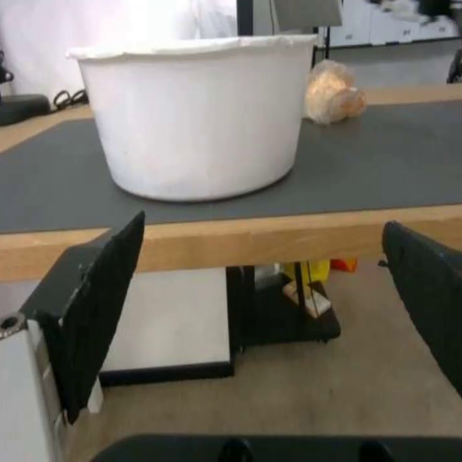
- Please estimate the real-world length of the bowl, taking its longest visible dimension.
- 19.0 centimeters
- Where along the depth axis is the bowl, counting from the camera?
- 23.8 centimeters
